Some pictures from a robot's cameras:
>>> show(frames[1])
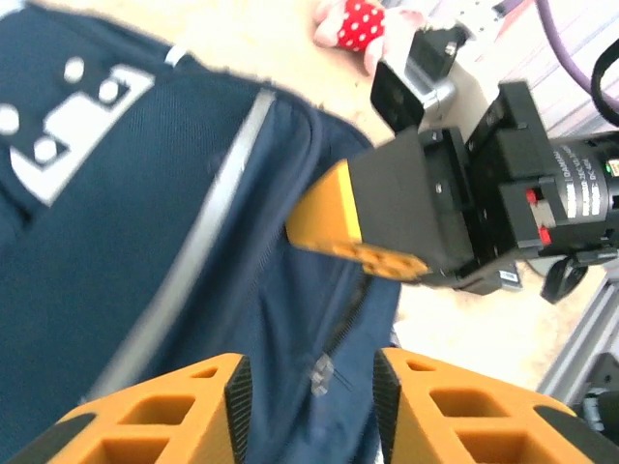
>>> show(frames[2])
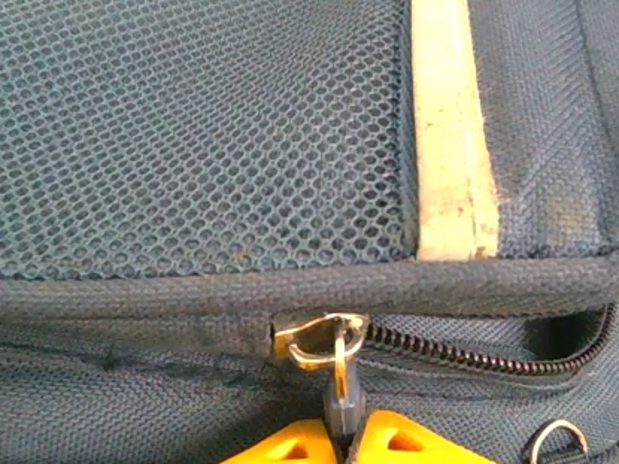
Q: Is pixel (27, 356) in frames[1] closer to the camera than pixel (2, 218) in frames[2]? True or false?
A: False.
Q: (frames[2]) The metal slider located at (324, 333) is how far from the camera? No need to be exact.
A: Around 80 millimetres.
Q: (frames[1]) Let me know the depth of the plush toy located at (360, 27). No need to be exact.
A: Around 537 millimetres.
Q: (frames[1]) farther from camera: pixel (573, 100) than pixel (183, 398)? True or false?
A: True.
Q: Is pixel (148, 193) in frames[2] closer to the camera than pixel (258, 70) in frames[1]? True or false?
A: True.
